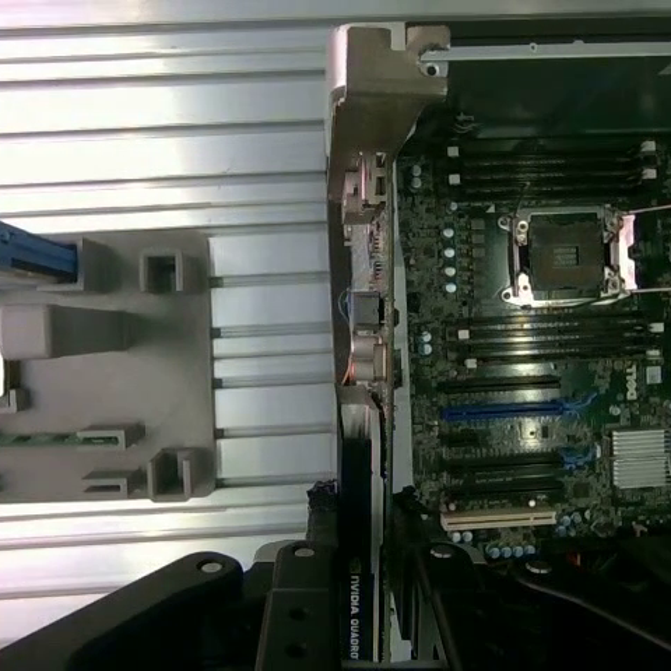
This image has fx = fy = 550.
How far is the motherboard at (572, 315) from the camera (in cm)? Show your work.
True size ≈ 30.8 cm
Opposite edges: (568, 140), (578, 538)
Size in pixels = √((578 - 568)² + (538 - 140)²) = 398 px
Depth = focal length · true size / size in pixels = 550 · 30.8 / 398 = 42.6 cm
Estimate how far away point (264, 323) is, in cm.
43.6
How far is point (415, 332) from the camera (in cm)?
41.8
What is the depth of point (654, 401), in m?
0.43
